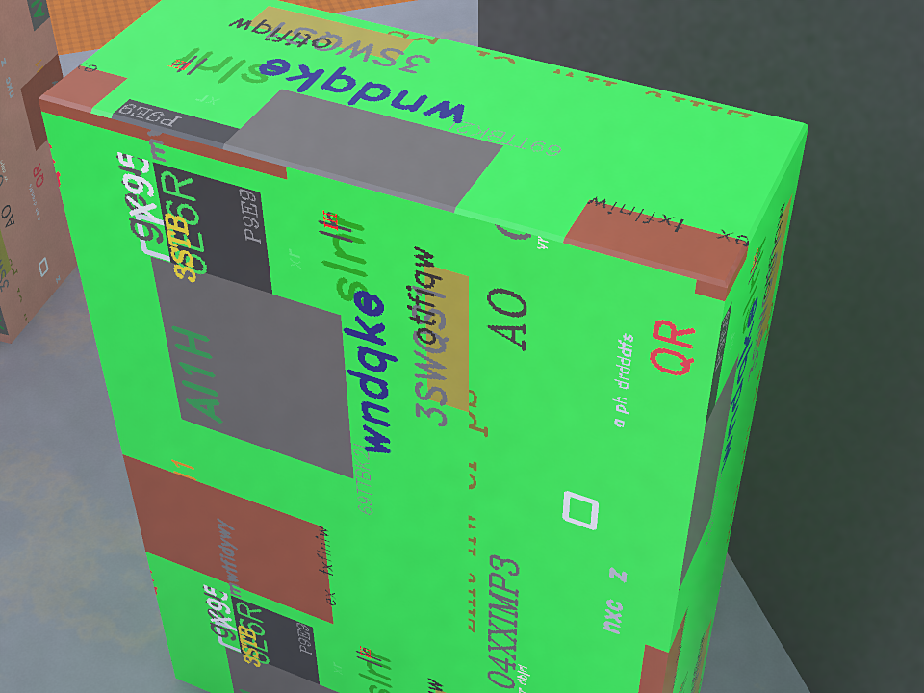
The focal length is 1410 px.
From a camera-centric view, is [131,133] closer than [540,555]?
Yes

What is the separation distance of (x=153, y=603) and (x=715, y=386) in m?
0.249

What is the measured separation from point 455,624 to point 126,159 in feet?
0.456

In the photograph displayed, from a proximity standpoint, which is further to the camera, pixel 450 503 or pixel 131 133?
pixel 450 503

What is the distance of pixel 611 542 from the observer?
0.999 ft

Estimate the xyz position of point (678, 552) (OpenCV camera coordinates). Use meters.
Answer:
(0.045, 0.043, 0.297)

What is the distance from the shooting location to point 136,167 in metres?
0.295

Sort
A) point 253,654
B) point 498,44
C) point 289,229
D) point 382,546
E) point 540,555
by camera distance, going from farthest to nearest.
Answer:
point 498,44 > point 253,654 > point 382,546 > point 540,555 > point 289,229

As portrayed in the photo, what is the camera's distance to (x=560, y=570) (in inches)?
12.52

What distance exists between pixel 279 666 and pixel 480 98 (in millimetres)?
187

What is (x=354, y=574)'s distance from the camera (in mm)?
355

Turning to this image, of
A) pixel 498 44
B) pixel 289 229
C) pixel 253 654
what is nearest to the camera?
pixel 289 229

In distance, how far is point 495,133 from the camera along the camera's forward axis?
0.283 m

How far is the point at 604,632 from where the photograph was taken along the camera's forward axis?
32.6 centimetres

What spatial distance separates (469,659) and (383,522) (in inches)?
1.88

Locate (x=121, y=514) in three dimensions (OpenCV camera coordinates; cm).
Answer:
(-11.6, 5.7, 48.3)

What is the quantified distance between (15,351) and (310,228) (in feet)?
0.978

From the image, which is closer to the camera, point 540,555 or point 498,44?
point 540,555

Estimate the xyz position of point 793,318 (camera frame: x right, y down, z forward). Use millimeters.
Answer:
(91, -8, 388)

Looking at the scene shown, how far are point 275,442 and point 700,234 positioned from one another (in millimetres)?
124

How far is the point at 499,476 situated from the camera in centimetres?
30.7

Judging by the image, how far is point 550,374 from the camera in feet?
0.920

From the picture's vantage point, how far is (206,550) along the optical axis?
0.378 meters
